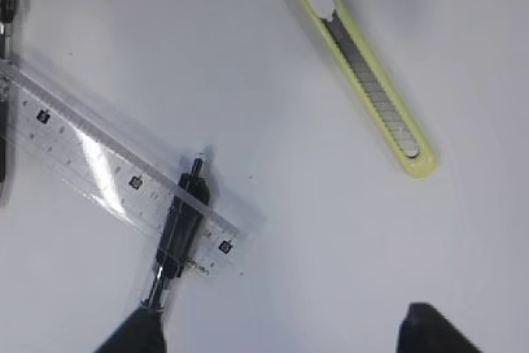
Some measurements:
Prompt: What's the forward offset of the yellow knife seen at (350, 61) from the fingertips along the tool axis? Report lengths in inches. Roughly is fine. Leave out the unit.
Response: 7

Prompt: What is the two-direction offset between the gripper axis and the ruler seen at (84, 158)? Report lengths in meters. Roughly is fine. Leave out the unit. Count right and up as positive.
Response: [-0.08, -0.03]

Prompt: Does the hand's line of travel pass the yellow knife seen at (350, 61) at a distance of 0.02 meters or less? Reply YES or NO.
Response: NO

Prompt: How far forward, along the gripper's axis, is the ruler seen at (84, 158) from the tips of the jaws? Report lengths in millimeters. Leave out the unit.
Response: 171

